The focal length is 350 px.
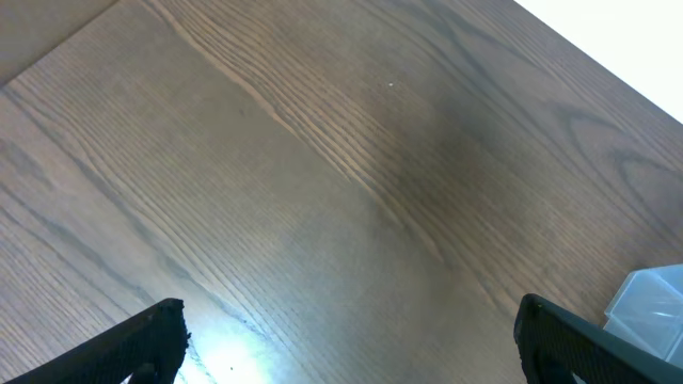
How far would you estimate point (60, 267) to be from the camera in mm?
355

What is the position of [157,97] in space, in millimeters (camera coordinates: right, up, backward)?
(-219, 112, -405)

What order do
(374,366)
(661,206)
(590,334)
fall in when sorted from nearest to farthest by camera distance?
(590,334) < (374,366) < (661,206)

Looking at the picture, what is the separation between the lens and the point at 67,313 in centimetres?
34.5

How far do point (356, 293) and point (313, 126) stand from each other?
197 millimetres

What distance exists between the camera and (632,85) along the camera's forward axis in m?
0.451

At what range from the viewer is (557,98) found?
1.453ft

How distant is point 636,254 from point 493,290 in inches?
7.15

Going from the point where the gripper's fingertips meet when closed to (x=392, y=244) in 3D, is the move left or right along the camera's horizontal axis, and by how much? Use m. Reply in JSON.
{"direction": "right", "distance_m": 0.055}

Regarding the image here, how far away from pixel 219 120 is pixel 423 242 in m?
0.274

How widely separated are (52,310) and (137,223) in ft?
0.375

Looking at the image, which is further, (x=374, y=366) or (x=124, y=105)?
(x=124, y=105)

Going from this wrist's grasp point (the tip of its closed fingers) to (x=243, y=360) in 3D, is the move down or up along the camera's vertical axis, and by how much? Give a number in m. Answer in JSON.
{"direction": "down", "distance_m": 0.135}

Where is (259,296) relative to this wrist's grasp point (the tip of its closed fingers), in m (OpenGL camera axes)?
(-0.087, -0.074, -0.267)

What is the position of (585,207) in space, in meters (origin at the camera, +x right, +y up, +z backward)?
(0.289, -0.018, -0.410)

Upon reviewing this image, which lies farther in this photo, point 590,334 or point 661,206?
point 661,206

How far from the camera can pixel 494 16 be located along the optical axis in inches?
18.41

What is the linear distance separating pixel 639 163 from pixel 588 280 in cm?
16.8

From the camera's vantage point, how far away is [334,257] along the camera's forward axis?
376 mm

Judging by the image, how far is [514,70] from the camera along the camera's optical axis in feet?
1.473

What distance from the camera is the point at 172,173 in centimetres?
38.5

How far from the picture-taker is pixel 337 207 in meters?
0.390

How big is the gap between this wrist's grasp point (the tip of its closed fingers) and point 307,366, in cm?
29.4

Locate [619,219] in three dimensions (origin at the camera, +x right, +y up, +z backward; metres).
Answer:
(0.329, -0.032, -0.409)

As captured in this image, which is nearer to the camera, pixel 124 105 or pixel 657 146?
pixel 124 105

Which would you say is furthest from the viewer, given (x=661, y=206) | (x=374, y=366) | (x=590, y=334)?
(x=661, y=206)

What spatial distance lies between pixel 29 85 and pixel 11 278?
21.9cm
